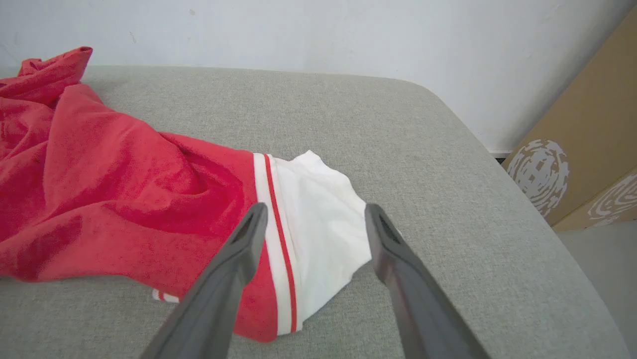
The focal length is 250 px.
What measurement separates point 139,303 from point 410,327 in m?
0.170

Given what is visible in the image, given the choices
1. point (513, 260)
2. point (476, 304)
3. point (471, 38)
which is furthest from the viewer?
point (471, 38)

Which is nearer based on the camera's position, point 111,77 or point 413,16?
point 111,77

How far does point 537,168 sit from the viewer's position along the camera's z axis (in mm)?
668

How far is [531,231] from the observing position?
0.779ft

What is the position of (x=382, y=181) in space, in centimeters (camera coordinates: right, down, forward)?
(6.3, -1.8, 24.4)

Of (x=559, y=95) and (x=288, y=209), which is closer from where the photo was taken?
(x=288, y=209)

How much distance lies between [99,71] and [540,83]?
95.0 cm

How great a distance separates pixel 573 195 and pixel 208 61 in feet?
2.979

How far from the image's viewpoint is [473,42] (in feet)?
1.756

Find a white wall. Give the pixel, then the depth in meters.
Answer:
(298, 30), 0.491 meters

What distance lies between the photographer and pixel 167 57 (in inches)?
19.81

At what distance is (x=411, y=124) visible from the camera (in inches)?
12.84

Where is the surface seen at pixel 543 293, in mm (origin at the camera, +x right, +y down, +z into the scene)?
(186, 79, 196)

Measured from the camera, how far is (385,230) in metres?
0.096

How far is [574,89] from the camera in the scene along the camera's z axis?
56.5 centimetres

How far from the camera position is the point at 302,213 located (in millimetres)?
187

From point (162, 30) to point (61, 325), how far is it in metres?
0.542
